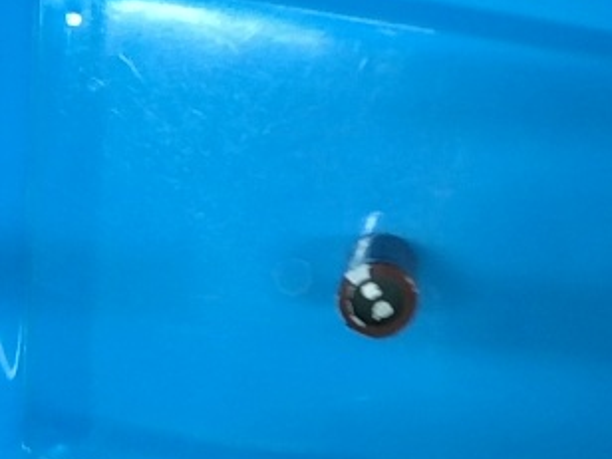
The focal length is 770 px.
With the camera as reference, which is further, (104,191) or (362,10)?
(104,191)

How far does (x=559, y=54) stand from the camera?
0.291 metres

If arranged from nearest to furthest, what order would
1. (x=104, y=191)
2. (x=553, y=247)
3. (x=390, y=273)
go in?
1. (x=390, y=273)
2. (x=553, y=247)
3. (x=104, y=191)

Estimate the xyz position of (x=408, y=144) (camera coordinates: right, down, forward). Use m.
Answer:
(0.042, -0.034, 0.309)

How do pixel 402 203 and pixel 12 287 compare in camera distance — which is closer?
pixel 402 203

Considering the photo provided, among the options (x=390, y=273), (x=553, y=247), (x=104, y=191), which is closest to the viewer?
(x=390, y=273)

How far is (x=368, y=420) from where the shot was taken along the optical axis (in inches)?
13.42

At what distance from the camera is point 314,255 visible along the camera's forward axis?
12.83 inches

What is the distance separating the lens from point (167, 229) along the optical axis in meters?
0.331

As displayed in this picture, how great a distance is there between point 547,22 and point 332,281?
0.135 m

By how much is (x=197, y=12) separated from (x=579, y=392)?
0.224 metres

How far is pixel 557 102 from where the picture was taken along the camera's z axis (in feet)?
0.970

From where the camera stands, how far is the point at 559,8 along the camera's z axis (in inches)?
10.27

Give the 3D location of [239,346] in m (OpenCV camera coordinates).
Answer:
(-0.028, 0.051, 0.340)

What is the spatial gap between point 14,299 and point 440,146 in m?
0.191

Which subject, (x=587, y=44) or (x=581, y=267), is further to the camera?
(x=581, y=267)

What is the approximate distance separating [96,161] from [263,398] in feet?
0.404

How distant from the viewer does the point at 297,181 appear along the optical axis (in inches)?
12.56

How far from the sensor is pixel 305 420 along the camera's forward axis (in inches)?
13.58

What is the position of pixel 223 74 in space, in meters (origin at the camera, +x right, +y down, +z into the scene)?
(-0.032, -0.061, 0.312)

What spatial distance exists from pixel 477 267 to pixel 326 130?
8.4cm

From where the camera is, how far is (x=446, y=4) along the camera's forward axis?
0.271 meters

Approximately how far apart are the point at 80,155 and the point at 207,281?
73 millimetres
